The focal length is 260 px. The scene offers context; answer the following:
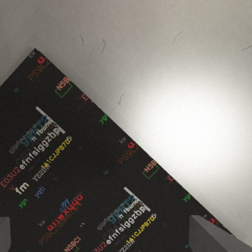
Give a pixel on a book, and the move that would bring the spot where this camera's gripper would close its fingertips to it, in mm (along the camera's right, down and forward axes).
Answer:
(50, 176), offset (-43, -11, 65)

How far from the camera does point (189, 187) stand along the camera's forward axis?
217mm

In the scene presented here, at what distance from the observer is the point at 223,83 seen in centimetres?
20.9

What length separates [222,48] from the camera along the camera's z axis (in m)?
0.205

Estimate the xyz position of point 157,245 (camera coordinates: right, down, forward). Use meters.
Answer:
(0.024, 0.092, 0.205)

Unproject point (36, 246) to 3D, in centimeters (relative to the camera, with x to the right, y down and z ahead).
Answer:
(-6.8, 9.1, 19.3)

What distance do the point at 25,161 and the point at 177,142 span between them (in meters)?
0.116

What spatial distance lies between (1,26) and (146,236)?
7.44 inches

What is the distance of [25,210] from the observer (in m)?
0.188

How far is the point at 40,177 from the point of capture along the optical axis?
0.186 m

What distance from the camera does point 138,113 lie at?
20.4 centimetres

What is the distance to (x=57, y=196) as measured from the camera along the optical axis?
0.189m

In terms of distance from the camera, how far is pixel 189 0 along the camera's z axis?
19.7 cm
